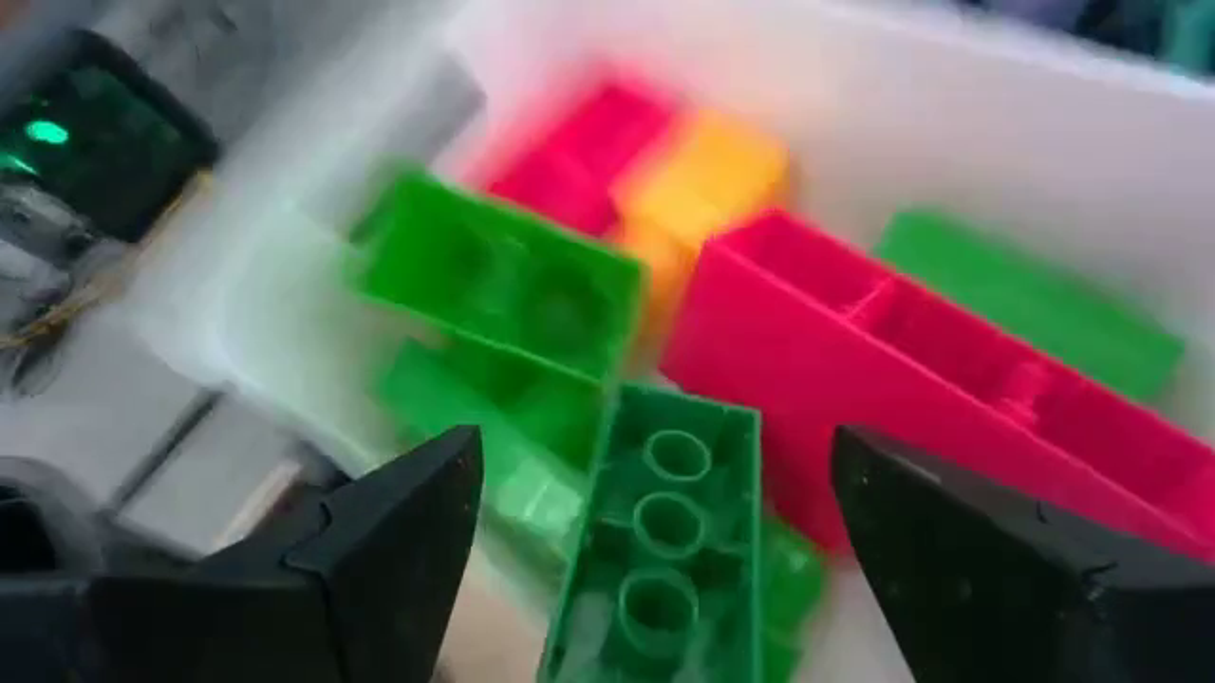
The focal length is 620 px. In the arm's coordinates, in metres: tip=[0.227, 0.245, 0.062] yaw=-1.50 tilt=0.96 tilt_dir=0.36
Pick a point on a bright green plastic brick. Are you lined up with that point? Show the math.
Bright green plastic brick: at (521, 287)
Where the gripper would land if it went straight down: (668, 454)
Gap right in the image ≈ -0.035 m
Gap up in the image ≈ 0.049 m
Image right, in the arm's axes = (cos(yaw), sin(yaw)) = (cos(-1.50), sin(-1.50)) = (0.071, -0.997)
Image up, in the arm's axes = (-sin(yaw), cos(yaw)) = (0.997, 0.071)
Move = gap right × image right + gap up × image up = -0.035 × (0.071, -0.997) + 0.049 × (0.997, 0.071) = (0.046, 0.038) m
Goal = tip + move = (0.227, 0.245) + (0.046, 0.038) = (0.273, 0.283) m
Distance to move = √(0.046² + 0.038²) = 0.060 m
Lined up (within 0.02 m)? 0.060 ≥ 0.02, so no
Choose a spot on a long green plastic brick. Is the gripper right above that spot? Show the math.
Long green plastic brick: at (659, 615)
Where the gripper would land if it went straight down: (668, 454)
Gap right in the image ≈ -0.002 m
Gap up in the image ≈ -0.027 m
Image right, in the arm's axes = (cos(yaw), sin(yaw)) = (cos(-1.50), sin(-1.50)) = (0.071, -0.997)
Image up, in the arm's axes = (-sin(yaw), cos(yaw)) = (0.997, 0.071)
Move = gap right × image right + gap up × image up = -0.002 × (0.071, -0.997) + (-0.027) × (0.997, 0.071) = (-0.027, 0.000) m
Goal = tip + move = (0.227, 0.245) + (-0.027, 0.000) = (0.200, 0.245) m
Distance to move = √((-0.027)² + 0.000²) = 0.027 m
Lined up (within 0.02 m)? 0.027 ≥ 0.02, so no
